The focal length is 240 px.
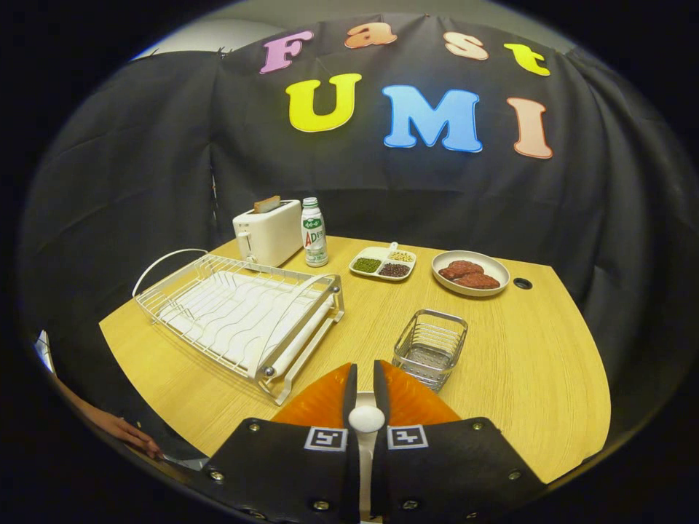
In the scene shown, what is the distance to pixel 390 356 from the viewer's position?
1.099 ft

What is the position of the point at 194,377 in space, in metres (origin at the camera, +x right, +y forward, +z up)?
(-0.260, 0.283, -0.209)

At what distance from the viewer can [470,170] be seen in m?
0.67

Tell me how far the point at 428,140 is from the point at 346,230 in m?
0.48

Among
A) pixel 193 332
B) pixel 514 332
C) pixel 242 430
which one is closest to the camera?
pixel 242 430

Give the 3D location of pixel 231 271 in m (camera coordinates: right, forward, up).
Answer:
(-0.327, 0.606, -0.026)

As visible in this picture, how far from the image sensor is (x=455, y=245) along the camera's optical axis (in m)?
0.80

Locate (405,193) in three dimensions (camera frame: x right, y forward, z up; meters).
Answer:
(0.186, 0.771, 0.272)

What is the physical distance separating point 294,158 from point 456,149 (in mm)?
577

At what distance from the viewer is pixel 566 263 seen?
0.63 metres

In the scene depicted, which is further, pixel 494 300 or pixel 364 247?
pixel 364 247

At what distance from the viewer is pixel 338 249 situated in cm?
71.7

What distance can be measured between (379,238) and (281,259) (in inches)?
15.73

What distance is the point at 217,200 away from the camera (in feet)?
3.17

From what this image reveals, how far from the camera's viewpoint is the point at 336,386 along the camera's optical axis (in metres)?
0.11

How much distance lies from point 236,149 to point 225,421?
1.05 metres

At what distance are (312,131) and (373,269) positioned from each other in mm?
624

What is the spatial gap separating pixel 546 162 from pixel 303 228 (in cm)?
85.4

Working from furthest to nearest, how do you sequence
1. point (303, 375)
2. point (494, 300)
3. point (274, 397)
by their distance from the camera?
1. point (494, 300)
2. point (303, 375)
3. point (274, 397)

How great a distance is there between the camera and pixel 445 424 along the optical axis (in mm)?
63

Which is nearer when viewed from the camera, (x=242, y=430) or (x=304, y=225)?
(x=242, y=430)

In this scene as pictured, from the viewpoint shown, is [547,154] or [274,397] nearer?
[274,397]

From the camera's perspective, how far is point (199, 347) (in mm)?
335
